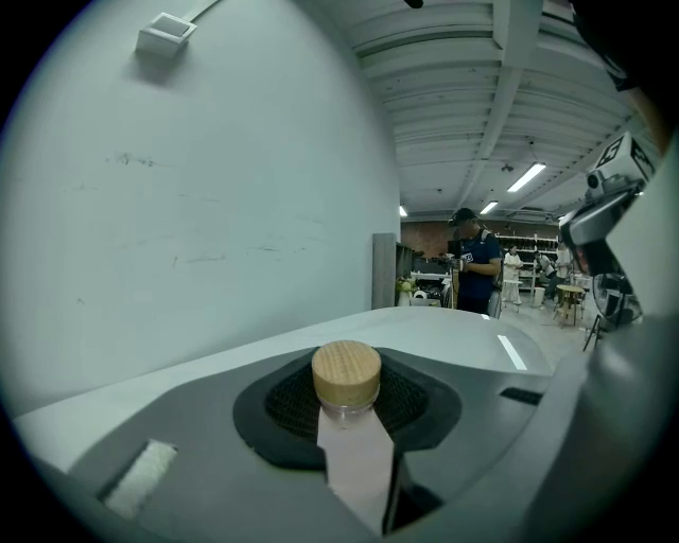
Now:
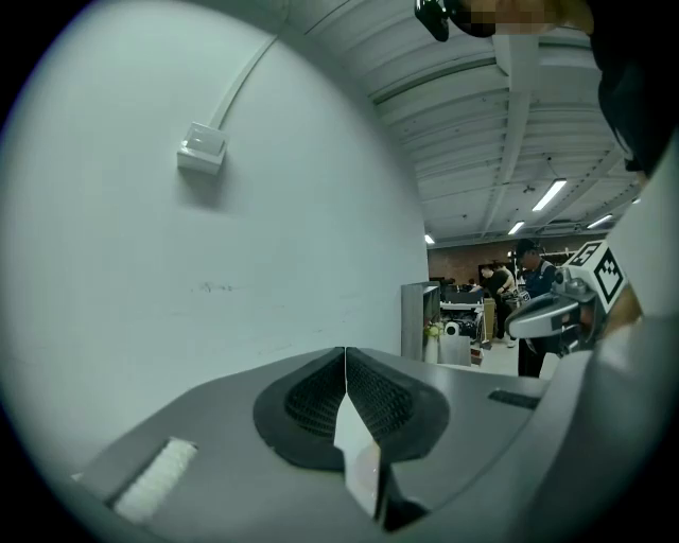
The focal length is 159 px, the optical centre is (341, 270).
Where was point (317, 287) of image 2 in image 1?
[270, 194]
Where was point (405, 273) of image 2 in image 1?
[378, 224]
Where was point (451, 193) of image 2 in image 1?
[428, 163]
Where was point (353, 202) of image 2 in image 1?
[323, 125]
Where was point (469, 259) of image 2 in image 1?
[439, 233]
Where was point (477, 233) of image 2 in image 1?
[450, 210]
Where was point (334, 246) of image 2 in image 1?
[296, 157]
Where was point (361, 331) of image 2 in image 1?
[326, 268]
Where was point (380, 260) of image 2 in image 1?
[351, 197]
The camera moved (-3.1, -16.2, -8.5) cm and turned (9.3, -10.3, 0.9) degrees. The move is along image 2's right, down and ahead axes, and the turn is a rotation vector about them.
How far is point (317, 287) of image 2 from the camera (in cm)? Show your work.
Same point in image 1: (270, 194)
Lens distortion: too large to triangulate
Estimated depth ≈ 45.4 cm
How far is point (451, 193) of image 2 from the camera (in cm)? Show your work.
Same point in image 1: (428, 163)
Lens distortion: too large to triangulate
Estimated depth ≈ 225.1 cm
